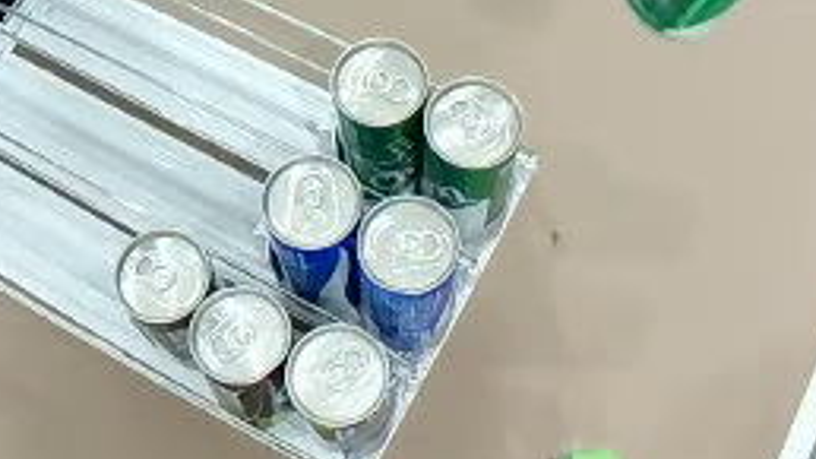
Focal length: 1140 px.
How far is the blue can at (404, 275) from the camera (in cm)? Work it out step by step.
Real size ~ 4.7 cm
Edges: (362, 275), (457, 275)
Size in pixels = 457 - 362 = 95 px
Depth = focal length * real size / size in pixels = 1140 * 4.7 / 95 = 56.4 cm
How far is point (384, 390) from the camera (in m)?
0.551
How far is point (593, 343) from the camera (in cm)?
66.8
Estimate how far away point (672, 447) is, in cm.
63.6
